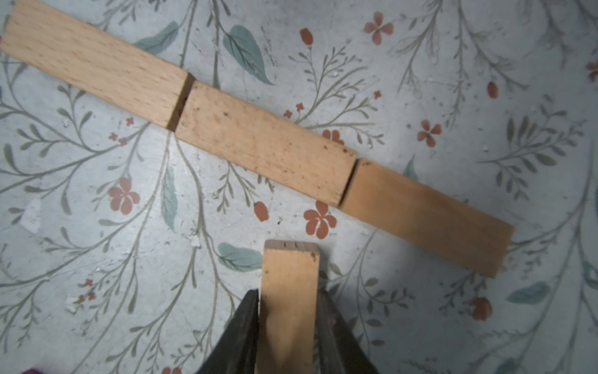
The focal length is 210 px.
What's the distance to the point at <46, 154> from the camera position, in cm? 10.1
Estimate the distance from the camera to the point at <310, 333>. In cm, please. 8.6
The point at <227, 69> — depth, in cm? 10.3
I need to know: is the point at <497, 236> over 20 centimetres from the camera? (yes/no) No.
